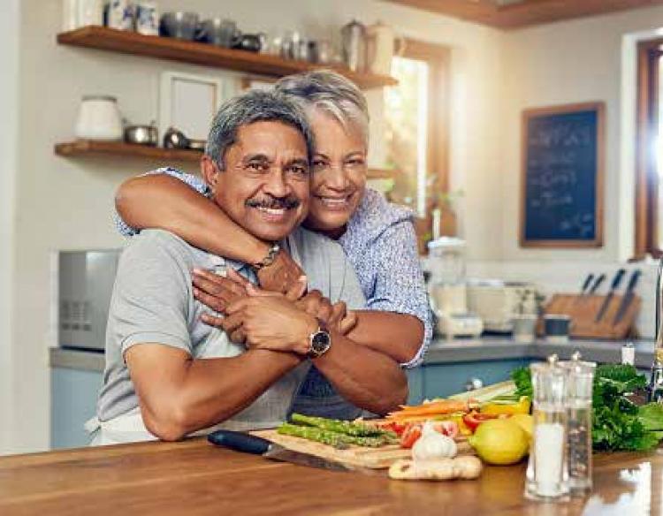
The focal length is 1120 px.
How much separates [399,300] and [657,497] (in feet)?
3.15

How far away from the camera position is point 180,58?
4.39m

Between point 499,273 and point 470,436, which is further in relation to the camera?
point 499,273

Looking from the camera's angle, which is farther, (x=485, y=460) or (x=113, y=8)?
(x=113, y=8)

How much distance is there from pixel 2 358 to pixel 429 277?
6.22 ft

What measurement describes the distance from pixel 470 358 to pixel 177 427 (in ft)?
8.78

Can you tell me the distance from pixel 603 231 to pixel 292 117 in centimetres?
349

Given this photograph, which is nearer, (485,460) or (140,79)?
(485,460)

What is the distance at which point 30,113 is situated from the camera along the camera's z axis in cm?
399

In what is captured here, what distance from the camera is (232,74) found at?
15.1ft

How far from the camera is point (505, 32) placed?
5.89 m

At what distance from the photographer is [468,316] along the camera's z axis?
16.3 ft

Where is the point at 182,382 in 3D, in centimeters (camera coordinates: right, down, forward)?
(-25, 21, 190)

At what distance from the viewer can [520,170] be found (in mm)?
5824

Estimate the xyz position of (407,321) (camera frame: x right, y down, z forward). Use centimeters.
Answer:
(16, 13, 233)

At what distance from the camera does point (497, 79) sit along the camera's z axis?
5898 mm

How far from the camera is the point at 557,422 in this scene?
146 centimetres

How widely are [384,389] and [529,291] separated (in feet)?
9.92

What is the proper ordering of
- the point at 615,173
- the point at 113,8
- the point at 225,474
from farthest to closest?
the point at 615,173 → the point at 113,8 → the point at 225,474

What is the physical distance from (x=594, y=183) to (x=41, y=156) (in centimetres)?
271

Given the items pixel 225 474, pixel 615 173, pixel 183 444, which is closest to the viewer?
pixel 225 474

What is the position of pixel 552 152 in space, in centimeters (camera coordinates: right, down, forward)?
(111, -53, 564)

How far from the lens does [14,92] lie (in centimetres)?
397
